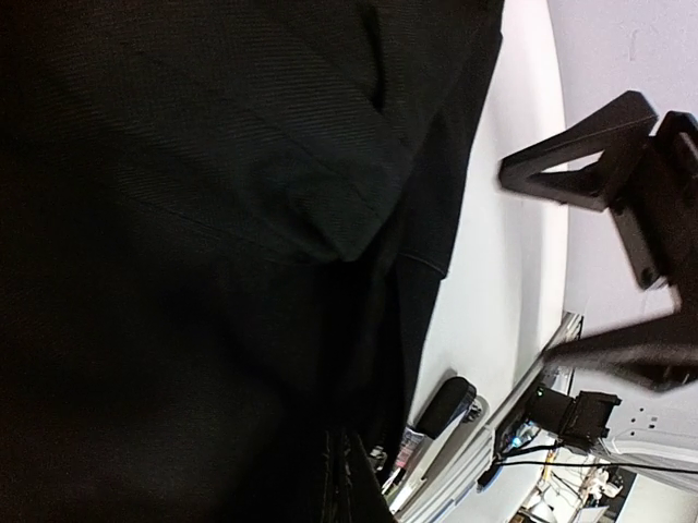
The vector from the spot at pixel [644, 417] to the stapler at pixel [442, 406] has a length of 12 in.
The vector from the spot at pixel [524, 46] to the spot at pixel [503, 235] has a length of 9 in.
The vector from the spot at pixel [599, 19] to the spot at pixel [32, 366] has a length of 24 in.
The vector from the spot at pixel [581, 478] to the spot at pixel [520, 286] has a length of 109 in.
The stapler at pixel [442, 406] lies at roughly 12 in from the camera.
